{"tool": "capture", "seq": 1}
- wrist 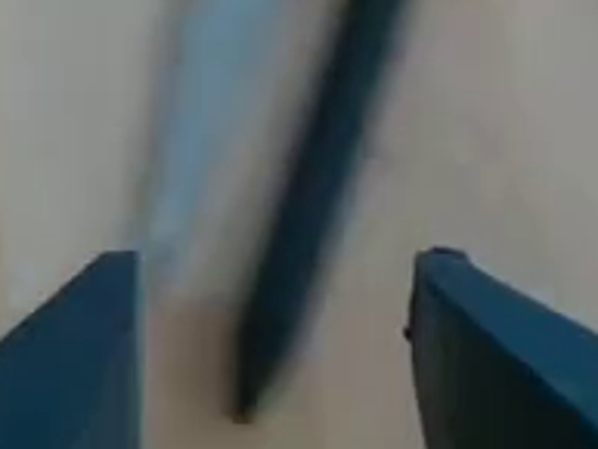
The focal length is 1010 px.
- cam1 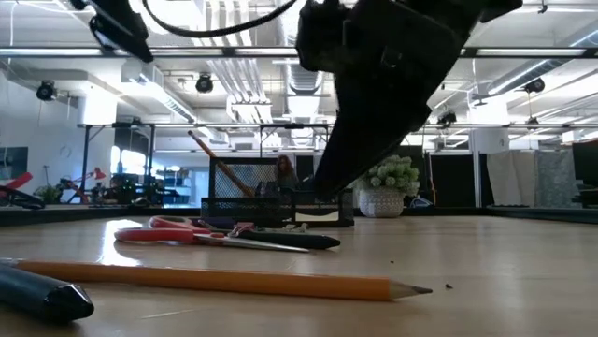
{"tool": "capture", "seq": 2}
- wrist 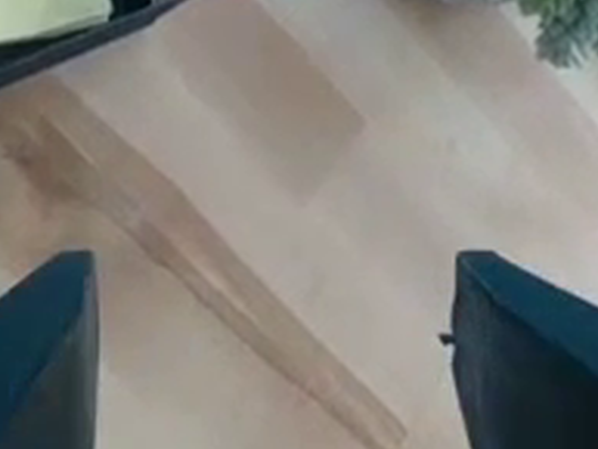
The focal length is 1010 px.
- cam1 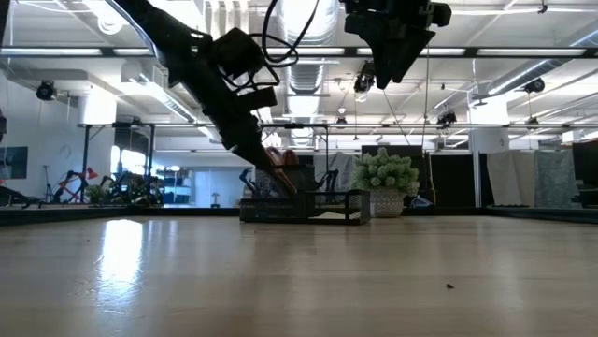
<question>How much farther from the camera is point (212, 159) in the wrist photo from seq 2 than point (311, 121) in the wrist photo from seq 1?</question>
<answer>18.9 cm</answer>
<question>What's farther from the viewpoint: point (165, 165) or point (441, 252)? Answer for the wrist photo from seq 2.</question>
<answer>point (441, 252)</answer>
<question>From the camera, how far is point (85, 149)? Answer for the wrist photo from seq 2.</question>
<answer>31.4 cm</answer>
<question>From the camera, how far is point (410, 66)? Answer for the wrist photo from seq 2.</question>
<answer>39.3 cm</answer>
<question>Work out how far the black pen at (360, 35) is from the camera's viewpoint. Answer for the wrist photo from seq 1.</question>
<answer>15.1 cm</answer>
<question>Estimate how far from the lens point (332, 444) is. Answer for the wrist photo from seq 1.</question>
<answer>14.7 cm</answer>
